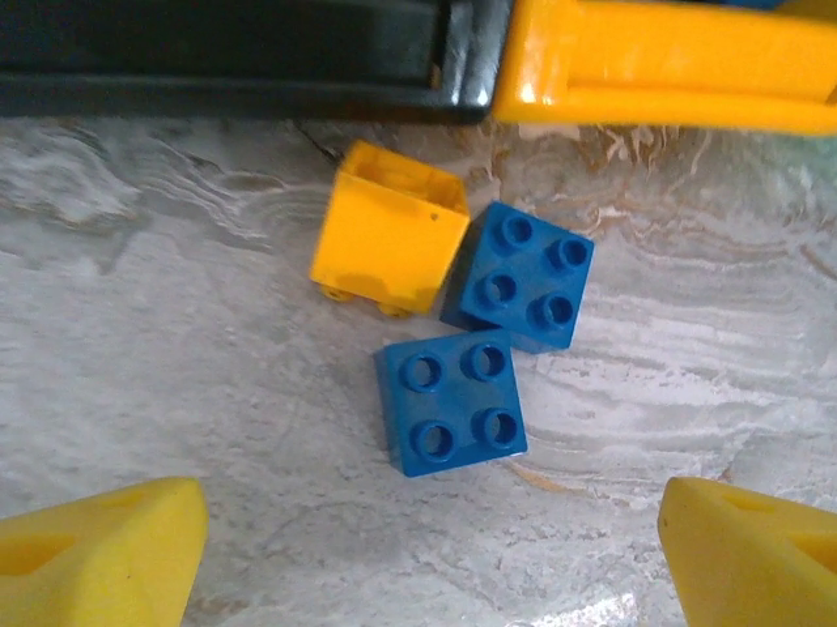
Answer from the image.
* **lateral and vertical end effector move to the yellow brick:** 1.0 cm to the left, 3.4 cm up
